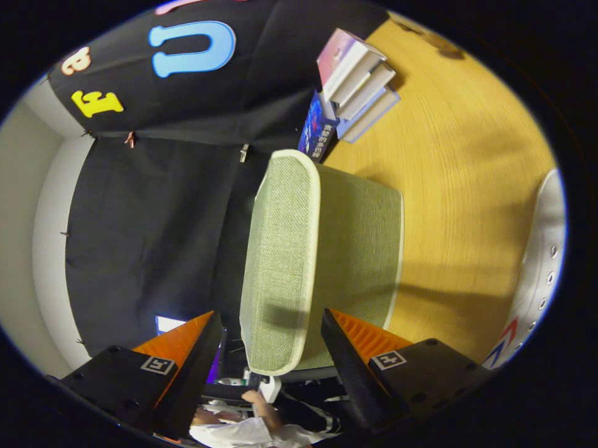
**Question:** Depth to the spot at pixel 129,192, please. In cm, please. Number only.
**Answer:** 79.7

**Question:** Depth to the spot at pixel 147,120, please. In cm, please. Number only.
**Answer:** 67.6

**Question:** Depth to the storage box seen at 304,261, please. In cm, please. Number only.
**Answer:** 16.4

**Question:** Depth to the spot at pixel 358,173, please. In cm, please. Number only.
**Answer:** 37.5

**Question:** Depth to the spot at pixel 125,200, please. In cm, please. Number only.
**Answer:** 79.0

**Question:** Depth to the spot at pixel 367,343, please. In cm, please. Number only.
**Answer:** 9.0

